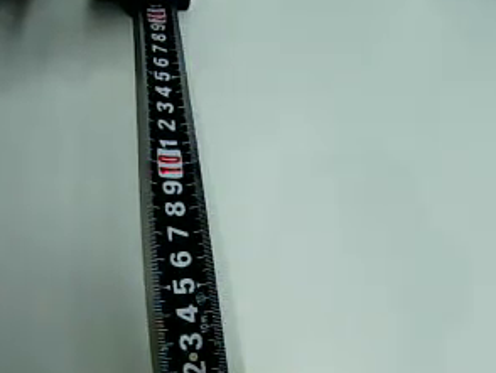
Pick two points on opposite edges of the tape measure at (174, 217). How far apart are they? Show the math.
Physical span ≈ 2.2 cm
Opposite edges: (145, 221), (206, 213)
Span in the image = √((206 − 145)² + (221 − 213)²) = 62 px
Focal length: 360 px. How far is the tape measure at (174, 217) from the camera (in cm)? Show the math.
Depth = focal length × physical span ÷ span in the image = 360 × 2.2 ÷ 62 = 12.8 cm
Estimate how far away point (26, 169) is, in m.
0.16
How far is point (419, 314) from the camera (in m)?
0.14
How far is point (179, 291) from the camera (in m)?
0.12
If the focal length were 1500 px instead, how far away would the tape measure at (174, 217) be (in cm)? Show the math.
Depth = focal length × physical span ÷ span in the image = 1500 × 2.2 ÷ 62 = 53.2 cm
